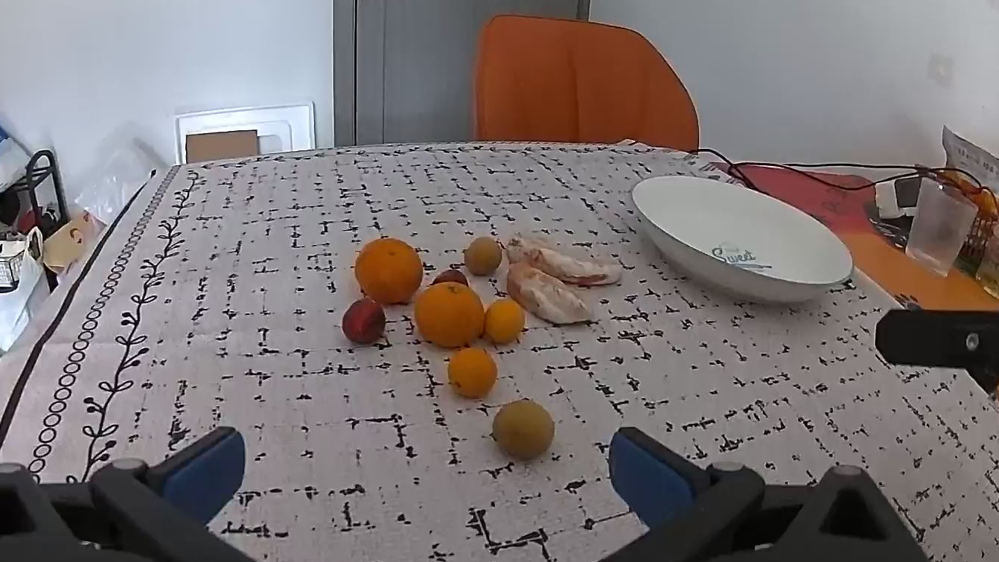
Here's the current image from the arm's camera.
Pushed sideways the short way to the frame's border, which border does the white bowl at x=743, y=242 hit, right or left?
Right.
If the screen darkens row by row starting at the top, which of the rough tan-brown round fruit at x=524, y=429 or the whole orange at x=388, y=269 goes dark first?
The whole orange.
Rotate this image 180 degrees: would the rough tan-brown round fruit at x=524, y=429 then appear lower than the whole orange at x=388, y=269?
No.
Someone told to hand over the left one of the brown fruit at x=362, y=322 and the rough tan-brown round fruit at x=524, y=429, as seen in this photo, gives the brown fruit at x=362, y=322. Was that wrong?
No.
